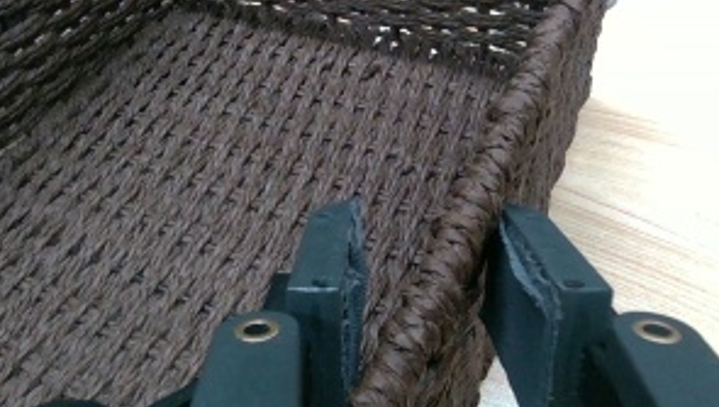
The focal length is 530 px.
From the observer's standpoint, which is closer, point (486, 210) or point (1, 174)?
point (486, 210)

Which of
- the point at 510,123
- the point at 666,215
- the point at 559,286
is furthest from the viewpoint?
the point at 666,215

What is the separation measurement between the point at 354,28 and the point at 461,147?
0.092 metres

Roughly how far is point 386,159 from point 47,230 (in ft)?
0.481

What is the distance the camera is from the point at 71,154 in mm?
250

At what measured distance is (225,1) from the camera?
11.81 inches

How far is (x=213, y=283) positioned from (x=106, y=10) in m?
0.162

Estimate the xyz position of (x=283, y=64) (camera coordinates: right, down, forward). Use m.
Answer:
(-0.038, -0.071, 0.273)

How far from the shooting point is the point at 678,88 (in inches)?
10.80

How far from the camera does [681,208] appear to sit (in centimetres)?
22.9

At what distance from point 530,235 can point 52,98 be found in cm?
25.7

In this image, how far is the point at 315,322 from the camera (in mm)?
73

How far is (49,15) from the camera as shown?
0.819 feet

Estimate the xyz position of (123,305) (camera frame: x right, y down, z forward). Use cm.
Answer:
(-8.9, 3.9, 20.1)

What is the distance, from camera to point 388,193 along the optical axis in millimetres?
222

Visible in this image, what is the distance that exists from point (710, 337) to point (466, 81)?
0.149m

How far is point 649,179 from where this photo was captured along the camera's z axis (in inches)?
9.46

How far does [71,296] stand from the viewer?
0.677 ft

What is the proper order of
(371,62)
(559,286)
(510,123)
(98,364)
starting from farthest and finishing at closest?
(371,62) > (98,364) > (510,123) > (559,286)

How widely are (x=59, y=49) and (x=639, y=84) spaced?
29.5cm

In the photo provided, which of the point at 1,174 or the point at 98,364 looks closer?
the point at 98,364

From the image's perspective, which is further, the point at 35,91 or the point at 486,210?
the point at 35,91

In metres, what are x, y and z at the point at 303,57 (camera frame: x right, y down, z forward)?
(-0.028, -0.075, 0.274)
